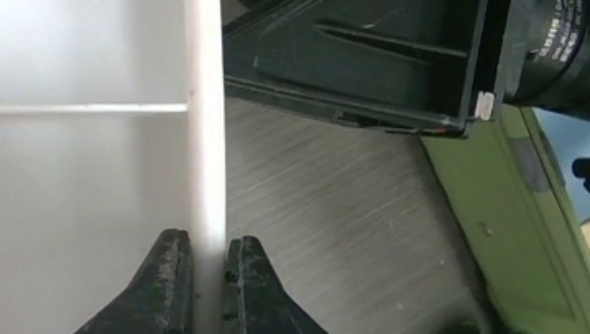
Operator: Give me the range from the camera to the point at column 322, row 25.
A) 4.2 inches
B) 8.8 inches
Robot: B) 8.8 inches
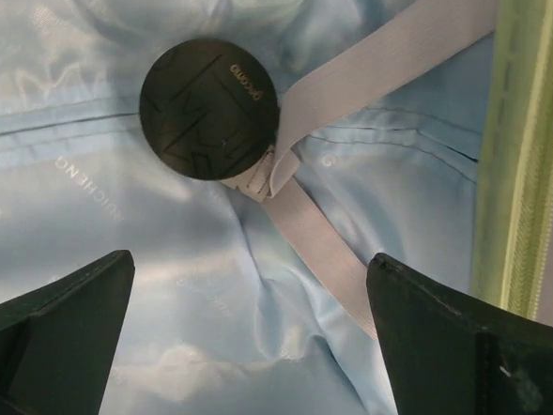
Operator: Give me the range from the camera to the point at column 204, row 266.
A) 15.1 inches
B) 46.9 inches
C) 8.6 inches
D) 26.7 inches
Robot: C) 8.6 inches
